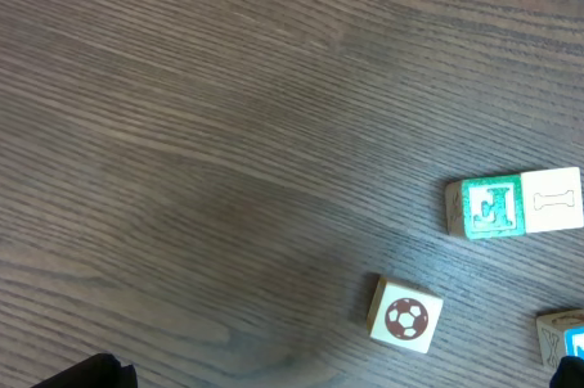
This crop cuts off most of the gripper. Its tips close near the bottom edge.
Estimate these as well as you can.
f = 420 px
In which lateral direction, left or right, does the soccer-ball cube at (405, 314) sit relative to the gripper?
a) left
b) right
b
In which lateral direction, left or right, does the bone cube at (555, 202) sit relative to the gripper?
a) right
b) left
a
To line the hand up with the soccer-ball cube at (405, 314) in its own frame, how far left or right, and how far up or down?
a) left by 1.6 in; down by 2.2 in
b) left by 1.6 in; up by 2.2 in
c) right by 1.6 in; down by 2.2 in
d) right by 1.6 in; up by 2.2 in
c
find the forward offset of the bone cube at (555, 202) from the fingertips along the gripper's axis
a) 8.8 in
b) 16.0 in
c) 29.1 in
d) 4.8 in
d
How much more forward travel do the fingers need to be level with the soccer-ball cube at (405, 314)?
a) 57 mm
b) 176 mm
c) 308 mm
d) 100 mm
d
